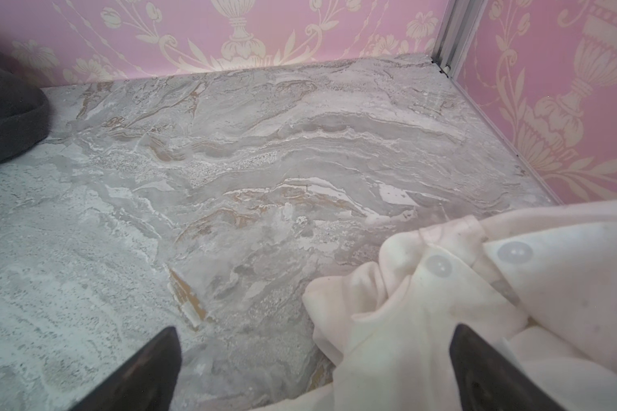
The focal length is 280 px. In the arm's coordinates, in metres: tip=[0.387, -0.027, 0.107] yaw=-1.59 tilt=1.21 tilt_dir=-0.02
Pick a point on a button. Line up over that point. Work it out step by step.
Button: pixel (437, 262)
Where the gripper would land: (311, 386)
Error right in the picture ≈ 0.062 m
Error up in the picture ≈ 0.037 m
Picture right, in the arm's axes = (cos(yaw), sin(yaw)) = (cos(-1.59), sin(-1.59)) = (-0.019, -1.000)
Picture up, in the arm's axes = (-sin(yaw), cos(yaw)) = (1.000, -0.019)
Move = error right · picture right + error up · picture up = 0.062 · (-0.019, -1.000) + 0.037 · (1.000, -0.019) = (0.036, -0.063) m
New position = tip + move = (0.387, -0.027) + (0.036, -0.063) = (0.423, -0.090) m
Length of the move = √(0.036² + (-0.063)²) = 0.073 m
Lined up before moving (within 0.02 m)? 0.073 ≥ 0.02, so no
